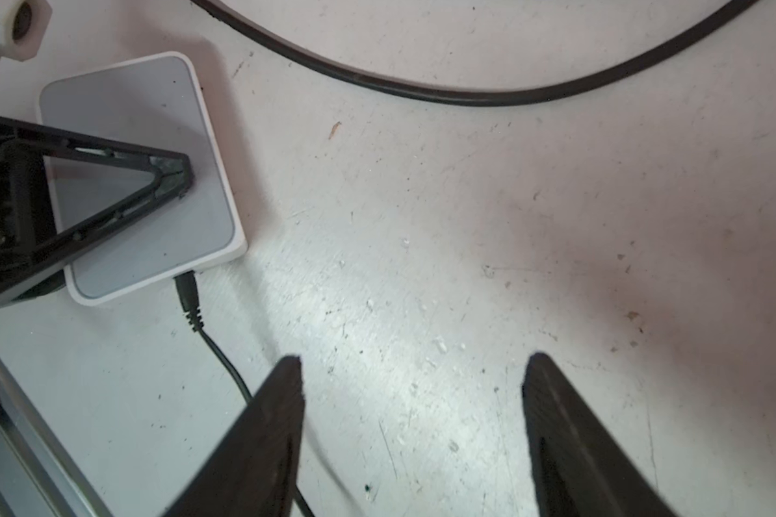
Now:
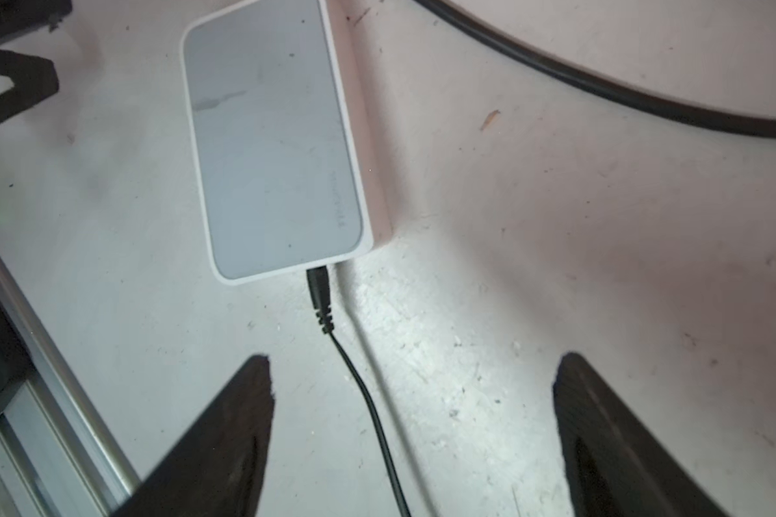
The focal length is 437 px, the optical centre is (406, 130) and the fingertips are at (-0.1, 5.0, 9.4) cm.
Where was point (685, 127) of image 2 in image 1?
[466, 108]
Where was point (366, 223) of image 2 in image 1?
[238, 228]
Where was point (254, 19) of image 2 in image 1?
[121, 81]
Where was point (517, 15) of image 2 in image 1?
[345, 48]
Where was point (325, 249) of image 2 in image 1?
[192, 255]
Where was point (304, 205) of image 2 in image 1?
[177, 223]
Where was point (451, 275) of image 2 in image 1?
[318, 257]
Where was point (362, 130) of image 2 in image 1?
[235, 156]
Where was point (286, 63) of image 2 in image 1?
[158, 111]
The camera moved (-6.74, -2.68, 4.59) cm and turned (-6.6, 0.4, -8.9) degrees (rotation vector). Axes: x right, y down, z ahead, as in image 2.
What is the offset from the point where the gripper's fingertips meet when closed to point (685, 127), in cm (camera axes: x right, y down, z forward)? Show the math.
Match in image 1: (466, 108)
Lens distortion: small
With the camera's turn undone = (466, 108) rotated by (6.6, -0.4, 8.9) degrees = (470, 67)
Parallax in x = 470 - 685 = -215 px
Pixels from centre = 470 - 406 = 64 px
Depth = (focal length × move right - pixels from centre × move ahead) / parallax = (437 × (-6.74) - 64 × 4.59) / (-215) = (-2945.38 - 293.76) / (-215) = -3239.14 / (-215) = 15.1 cm
Right of the camera = (x - centre x) × depth / focal length = (685 - 406) × 15.1 / 437 = 9.6 cm
Down from the camera = (y - centre y) × depth / focal length = (127 - 130) × 15.1 / 437 = -0.1 cm
From the fingertips = (right, down, depth) - fingertips = (9.6, -0.1, 15.1) - (-0.1, 5.0, 9.4) = (9.7, -5.1, 5.7) cm
Would the fingertips close on that exact spot? no
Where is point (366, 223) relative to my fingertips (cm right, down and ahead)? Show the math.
Match in image 1: (238, 228)
Lens distortion: small
With the camera's turn undone = (238, 228) rotated by (6.6, -0.4, 8.9) degrees = (228, 150)
Parallax in x = 228 - 366 = -138 px
Pixels from centre = 228 - 406 = -178 px
Depth = (focal length × move right - pixels from centre × move ahead) / parallax = (437 × (-6.74) - (-178) × 4.59) / (-138) = (-2945.38 - (-817.02)) / (-138) = -2128.36 / (-138) = 15.4 cm
Right of the camera ≈ -1.4 cm
Down from the camera ≈ 3.1 cm
From the fingertips = (right, down, depth) - fingertips = (-1.4, 3.1, 15.4) - (-0.1, 5.0, 9.4) = (-1.3, -1.9, 6.0) cm
Would the fingertips close on that exact spot? no
